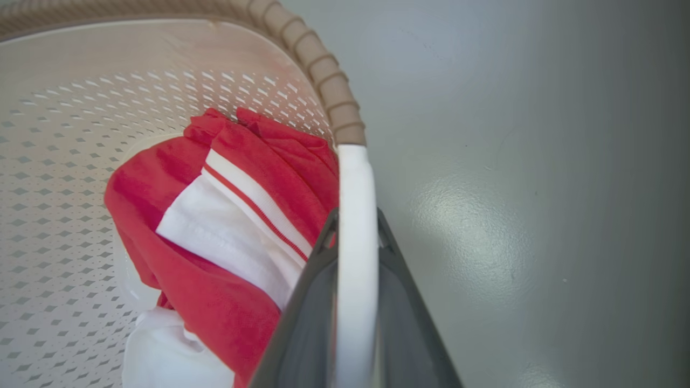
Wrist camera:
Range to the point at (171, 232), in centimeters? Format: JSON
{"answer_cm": 14.2}
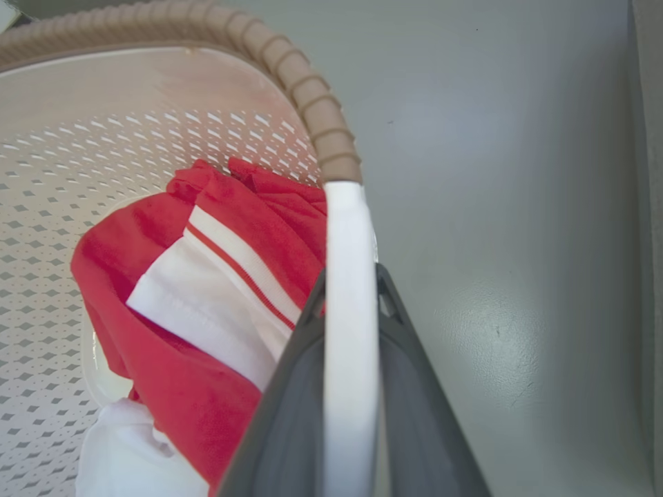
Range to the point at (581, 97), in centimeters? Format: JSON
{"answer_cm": 36.7}
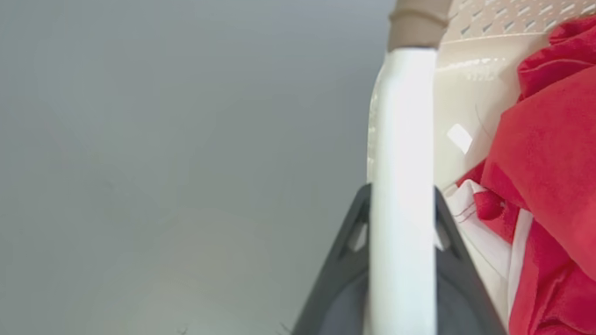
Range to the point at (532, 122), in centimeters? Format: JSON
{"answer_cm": 17.6}
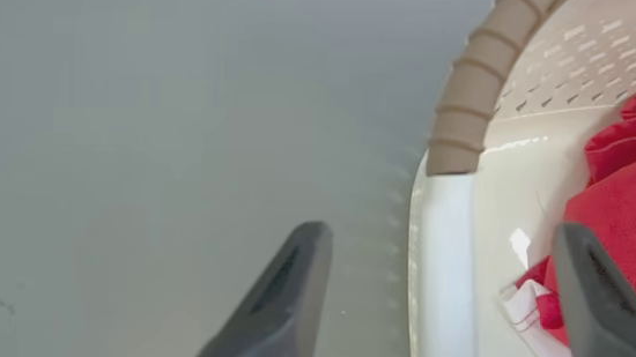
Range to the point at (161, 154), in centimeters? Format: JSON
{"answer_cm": 26.2}
